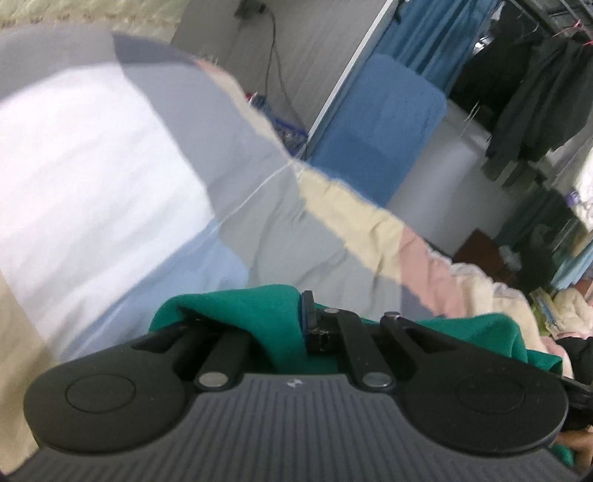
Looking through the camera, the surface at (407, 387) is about 5.4 cm away.
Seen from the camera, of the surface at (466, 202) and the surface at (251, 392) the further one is the surface at (466, 202).
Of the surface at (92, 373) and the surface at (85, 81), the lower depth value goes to the surface at (92, 373).
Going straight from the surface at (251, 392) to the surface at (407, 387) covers 3.6 cm.
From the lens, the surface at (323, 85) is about 84.2 cm away.
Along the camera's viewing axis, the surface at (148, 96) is 11.0 cm out.
